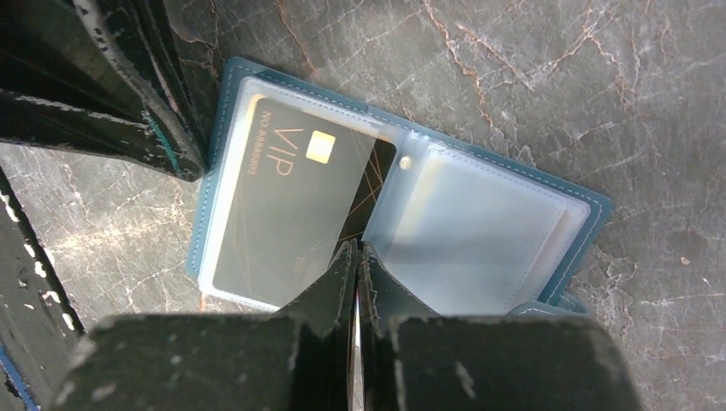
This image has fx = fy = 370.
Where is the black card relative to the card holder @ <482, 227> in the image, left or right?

left

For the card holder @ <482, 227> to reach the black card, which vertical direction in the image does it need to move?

up

